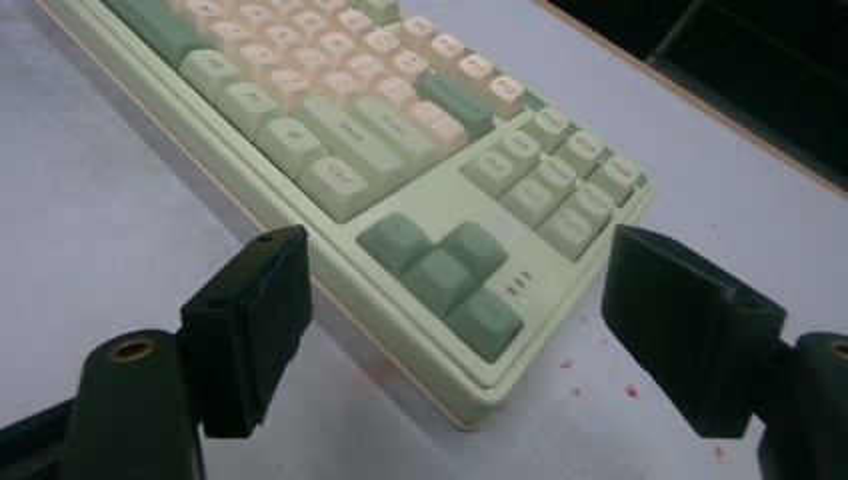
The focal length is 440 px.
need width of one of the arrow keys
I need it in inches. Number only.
0.6
